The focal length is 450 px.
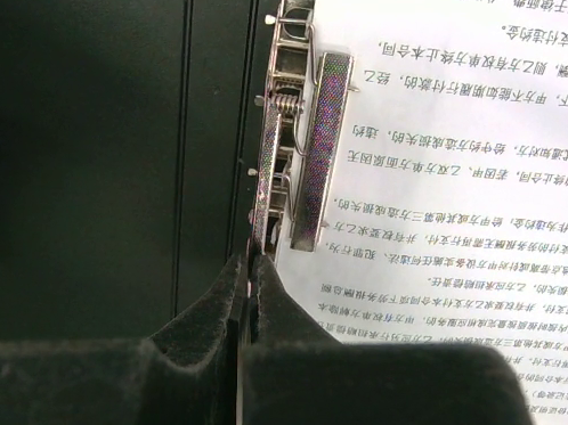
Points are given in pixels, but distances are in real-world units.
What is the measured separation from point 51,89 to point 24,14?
0.075 ft

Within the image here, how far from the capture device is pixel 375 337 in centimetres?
18.2

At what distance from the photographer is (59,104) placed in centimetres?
14.4

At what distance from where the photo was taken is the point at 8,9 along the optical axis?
0.132 metres

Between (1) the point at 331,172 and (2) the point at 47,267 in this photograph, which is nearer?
(1) the point at 331,172

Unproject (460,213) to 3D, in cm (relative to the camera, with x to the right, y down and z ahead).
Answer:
(6.2, 0.0, 15.9)

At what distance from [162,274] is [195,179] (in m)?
0.042

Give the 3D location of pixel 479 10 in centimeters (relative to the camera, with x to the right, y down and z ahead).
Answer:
(5.7, -5.9, 13.0)

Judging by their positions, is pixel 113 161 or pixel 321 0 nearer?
pixel 321 0

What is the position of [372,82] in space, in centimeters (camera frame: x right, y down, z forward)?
(2.8, -4.1, 14.0)

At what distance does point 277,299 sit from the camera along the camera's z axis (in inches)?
4.05

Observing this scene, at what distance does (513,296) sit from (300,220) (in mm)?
92

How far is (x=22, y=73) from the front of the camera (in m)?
0.139

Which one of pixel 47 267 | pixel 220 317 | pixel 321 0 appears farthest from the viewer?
pixel 47 267

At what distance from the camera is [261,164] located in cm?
13.7

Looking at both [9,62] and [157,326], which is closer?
[9,62]

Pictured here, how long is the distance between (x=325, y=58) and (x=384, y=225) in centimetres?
6.2

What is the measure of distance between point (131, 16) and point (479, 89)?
110mm

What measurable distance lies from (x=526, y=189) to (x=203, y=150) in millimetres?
112

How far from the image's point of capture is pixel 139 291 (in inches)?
6.85

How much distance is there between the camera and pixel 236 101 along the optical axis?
0.471ft

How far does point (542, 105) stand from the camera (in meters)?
0.143

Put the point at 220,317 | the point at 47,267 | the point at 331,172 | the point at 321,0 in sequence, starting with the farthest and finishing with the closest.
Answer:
the point at 47,267 → the point at 331,172 → the point at 321,0 → the point at 220,317
